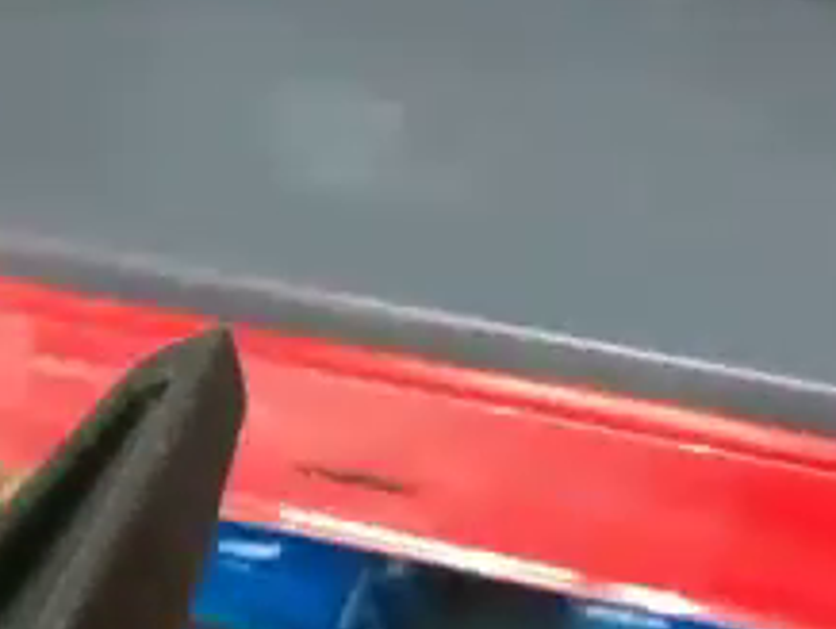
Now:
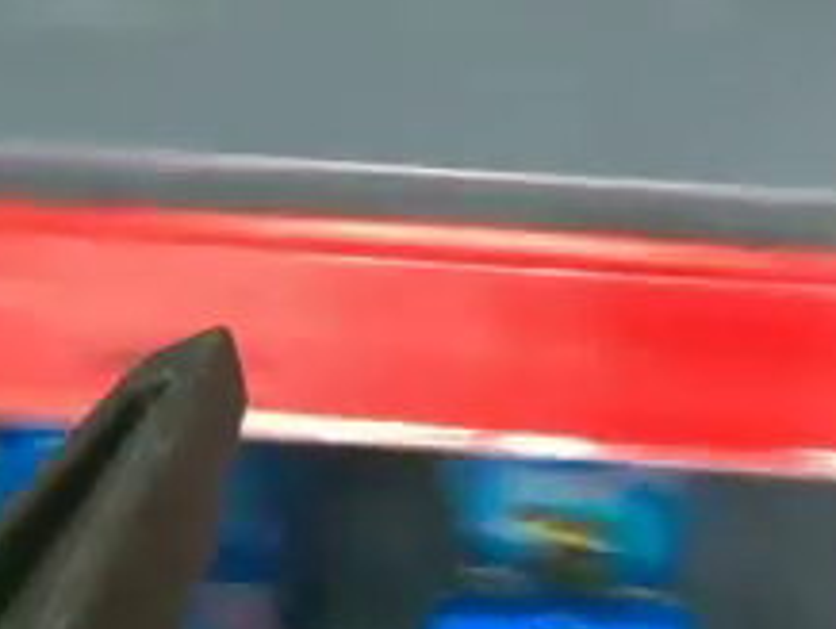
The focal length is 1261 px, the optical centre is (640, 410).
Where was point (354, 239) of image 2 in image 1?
[525, 396]
